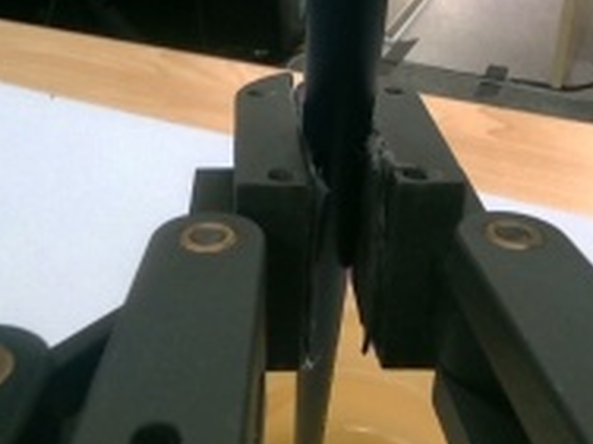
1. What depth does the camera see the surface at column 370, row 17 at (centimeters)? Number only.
8.2
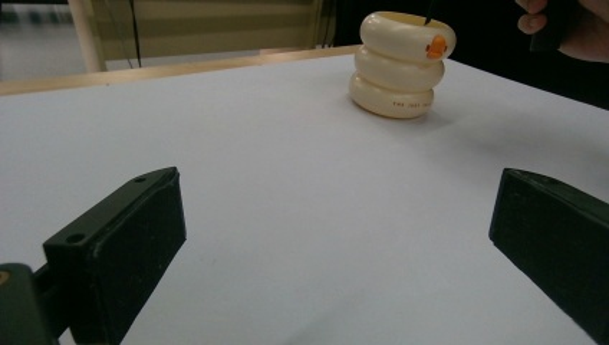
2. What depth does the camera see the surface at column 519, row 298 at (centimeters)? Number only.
17.9
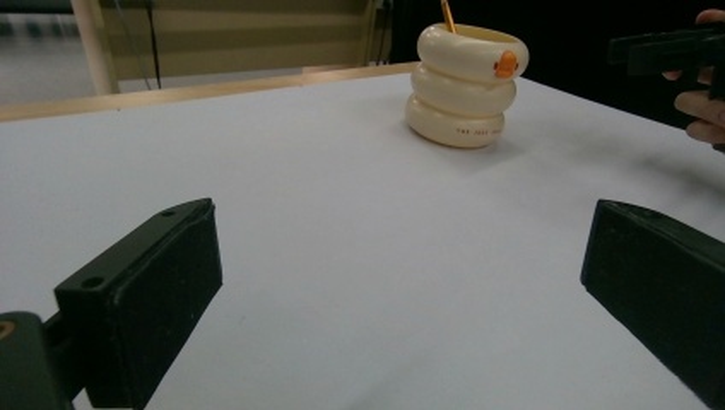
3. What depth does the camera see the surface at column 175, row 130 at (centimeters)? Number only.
32.5
